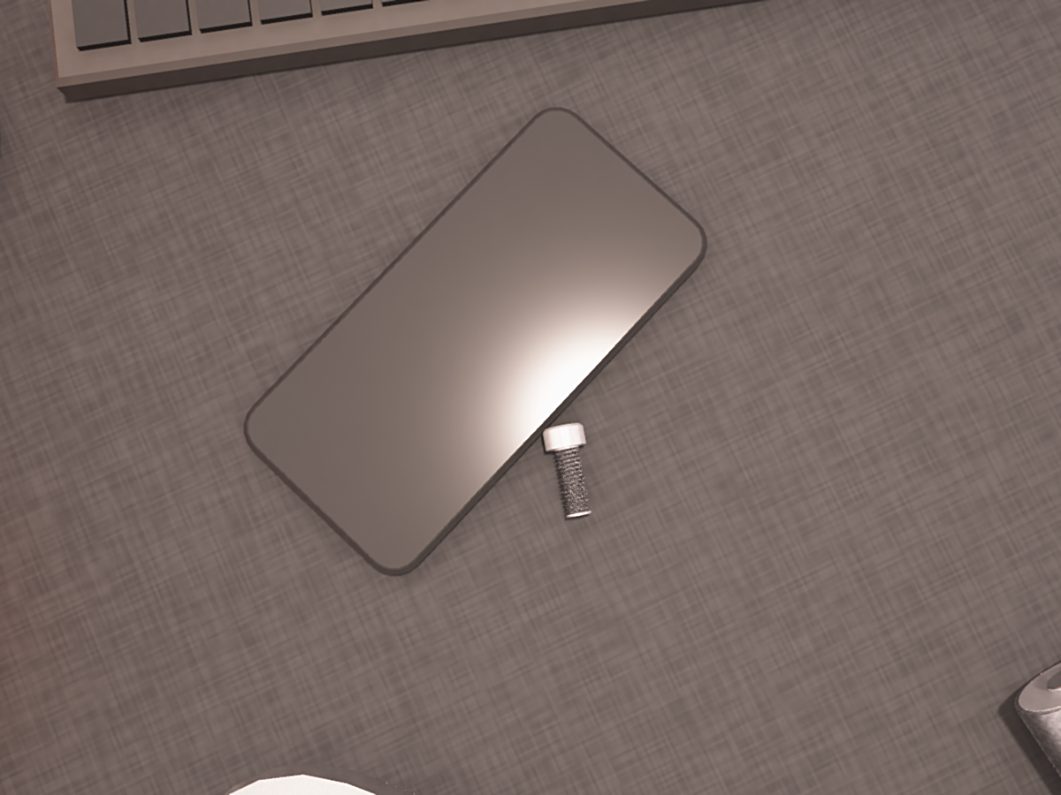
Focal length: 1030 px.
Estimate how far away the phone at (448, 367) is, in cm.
31.7
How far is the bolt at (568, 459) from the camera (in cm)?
31.7
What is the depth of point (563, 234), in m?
0.318
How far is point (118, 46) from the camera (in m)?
0.320
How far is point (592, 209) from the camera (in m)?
0.319
